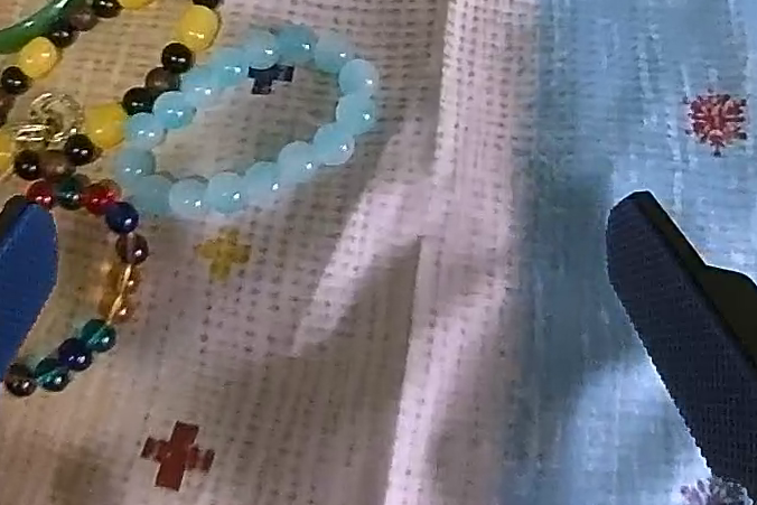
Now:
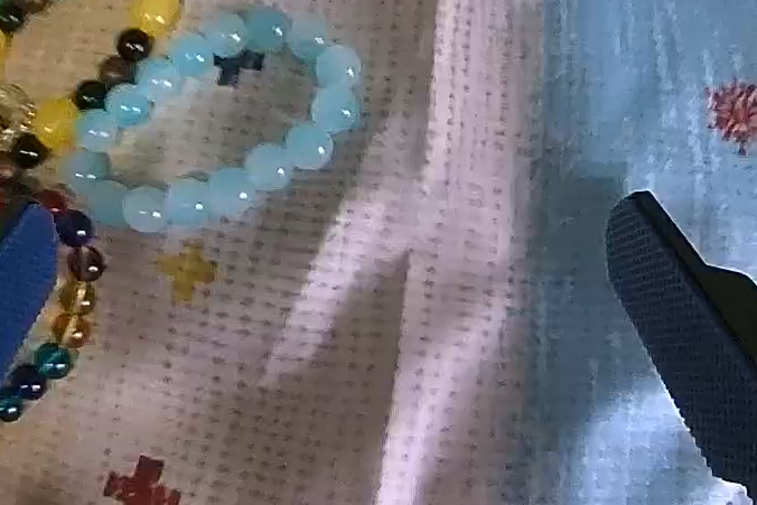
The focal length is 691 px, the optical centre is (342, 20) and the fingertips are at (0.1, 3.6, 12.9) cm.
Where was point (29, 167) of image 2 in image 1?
[80, 164]
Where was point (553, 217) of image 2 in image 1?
[547, 208]
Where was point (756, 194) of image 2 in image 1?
[730, 190]
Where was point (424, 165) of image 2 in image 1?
[434, 162]
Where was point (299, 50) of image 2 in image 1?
[324, 64]
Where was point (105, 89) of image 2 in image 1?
[152, 95]
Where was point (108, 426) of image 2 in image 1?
[147, 394]
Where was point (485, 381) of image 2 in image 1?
[487, 351]
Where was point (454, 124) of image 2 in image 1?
[459, 128]
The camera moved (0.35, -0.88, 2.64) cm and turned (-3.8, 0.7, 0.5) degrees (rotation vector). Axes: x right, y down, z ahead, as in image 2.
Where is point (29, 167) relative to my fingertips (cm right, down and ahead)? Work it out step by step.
Same point in image 1: (80, 164)
Lens distortion: too large to triangulate
Depth by eye ≈ 17.2 cm
Right of the camera ≈ -8.6 cm
Down from the camera ≈ 4.0 cm
From the fingertips = (right, down, depth) - fingertips = (-8.6, 4.0, 17.2) - (0.1, 3.6, 12.9) = (-8.7, 0.4, 4.3) cm
Would closing now pinch that exact spot? no
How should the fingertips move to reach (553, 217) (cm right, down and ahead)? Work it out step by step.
Same point in image 1: (547, 208)
Lens distortion: large, but it has little effect on this depth
Corrected for the turn = (547, 208) rotated by (3.8, -0.7, -0.5) degrees = (536, 157)
Shift in y = 157 - 217 = -60 px
Pixels from centre = 157 - 20 = 137 px
Depth = (focal length * move down - pixels from centre * move ahead) / shift = (691 * (-0.88) - 137 * 2.64) / (-60) = (-608.08 - 361.68) / (-60) = -969.76 / (-60) = 16.2 cm
Right of the camera ≈ 5.3 cm
Down from the camera ≈ 4.9 cm
From the fingertips = (right, down, depth) - fingertips = (5.3, 4.9, 16.2) - (0.1, 3.6, 12.9) = (5.2, 1.3, 3.3) cm
Would closing now pinch that exact spot? no
